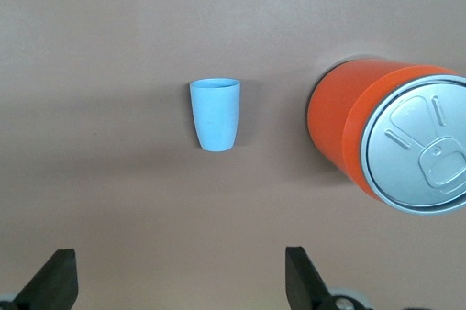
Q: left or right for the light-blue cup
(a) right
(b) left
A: a
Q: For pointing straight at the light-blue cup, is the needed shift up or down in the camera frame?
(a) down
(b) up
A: b
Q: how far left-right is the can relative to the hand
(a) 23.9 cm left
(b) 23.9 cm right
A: b
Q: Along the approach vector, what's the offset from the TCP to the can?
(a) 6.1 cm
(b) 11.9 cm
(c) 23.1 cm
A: c
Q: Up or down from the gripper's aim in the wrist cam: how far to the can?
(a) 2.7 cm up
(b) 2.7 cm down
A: a
